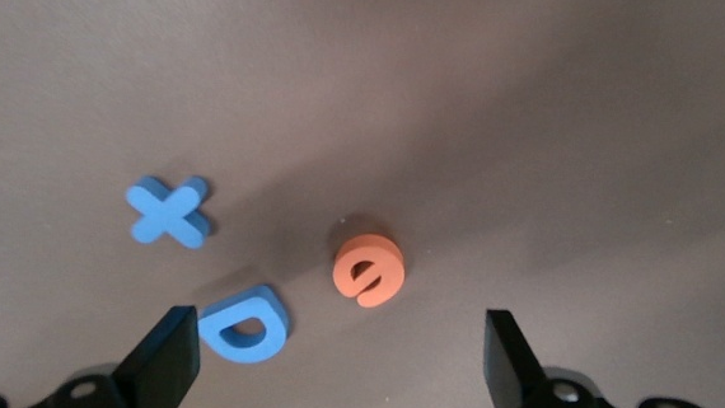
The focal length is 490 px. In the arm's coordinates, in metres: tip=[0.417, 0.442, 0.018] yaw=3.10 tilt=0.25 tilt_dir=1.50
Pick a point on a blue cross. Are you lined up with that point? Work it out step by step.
Blue cross: at (169, 212)
Where the gripper would land: (348, 285)
Gap right in the picture ≈ -0.061 m
Gap up in the picture ≈ 0.031 m
Picture right, in the arm's axes = (cos(yaw), sin(yaw)) = (cos(3.10), sin(3.10)) = (-0.999, 0.042)
Picture up, in the arm's axes = (-sin(yaw), cos(yaw)) = (-0.042, -0.999)
Move = gap right × picture right + gap up × picture up = -0.061 × (-0.999, 0.042) + 0.031 × (-0.042, -0.999) = (0.060, -0.034) m
Target = tip + move = (0.417, 0.442) + (0.060, -0.034) = (0.477, 0.408) m
Distance to move = √(0.060² + (-0.034)²) = 0.069 m
Lined up (within 0.02 m)? 0.069 ≥ 0.02, so no
